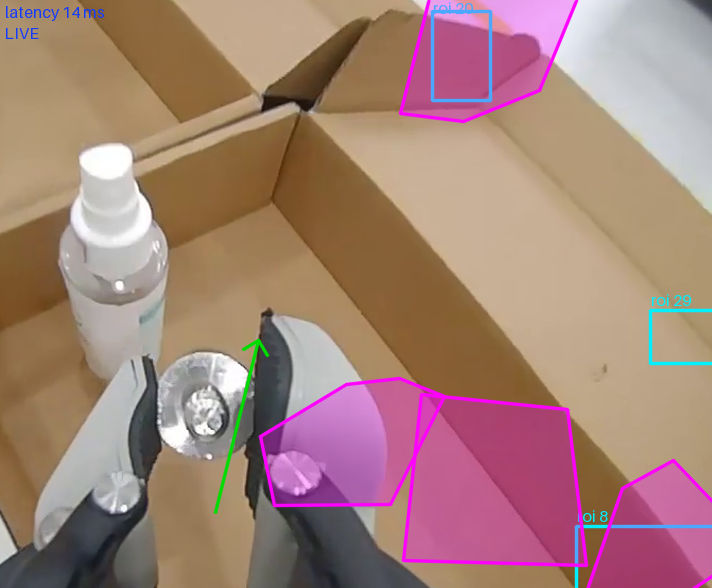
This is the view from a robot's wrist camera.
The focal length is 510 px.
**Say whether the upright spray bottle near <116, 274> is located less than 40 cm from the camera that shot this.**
Yes

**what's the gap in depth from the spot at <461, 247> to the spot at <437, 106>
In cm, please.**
10.0 cm

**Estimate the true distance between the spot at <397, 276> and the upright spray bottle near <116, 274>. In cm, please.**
15.5 cm

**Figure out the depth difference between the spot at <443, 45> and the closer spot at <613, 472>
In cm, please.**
9.2 cm

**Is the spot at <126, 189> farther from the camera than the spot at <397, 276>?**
No

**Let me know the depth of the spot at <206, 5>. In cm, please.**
30.9 cm

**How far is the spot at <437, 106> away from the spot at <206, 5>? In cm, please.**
16.2 cm

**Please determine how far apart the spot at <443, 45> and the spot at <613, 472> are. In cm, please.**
24.6 cm

